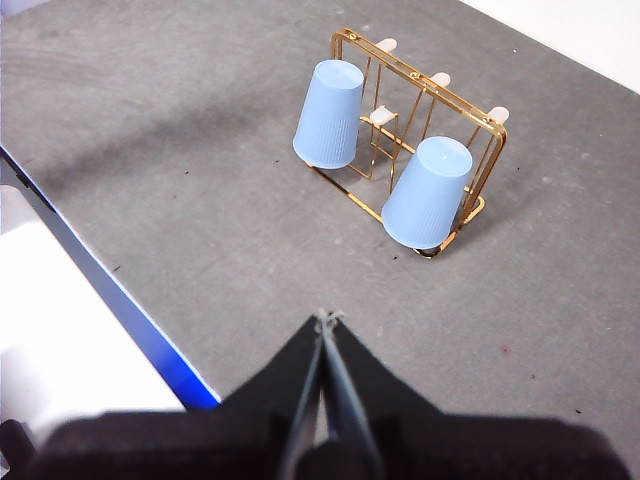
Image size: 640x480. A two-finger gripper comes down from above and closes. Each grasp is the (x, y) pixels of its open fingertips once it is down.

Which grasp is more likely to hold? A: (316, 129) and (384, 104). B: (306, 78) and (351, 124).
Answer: B

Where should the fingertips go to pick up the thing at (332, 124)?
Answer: [[300, 108], [369, 87]]

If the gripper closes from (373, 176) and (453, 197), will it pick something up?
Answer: No

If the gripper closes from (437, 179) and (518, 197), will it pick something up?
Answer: No

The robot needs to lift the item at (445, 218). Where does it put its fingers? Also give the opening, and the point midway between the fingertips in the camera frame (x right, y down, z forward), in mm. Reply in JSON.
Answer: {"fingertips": [[394, 170], [472, 197]], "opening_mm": 83, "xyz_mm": [106, -56, 459]}

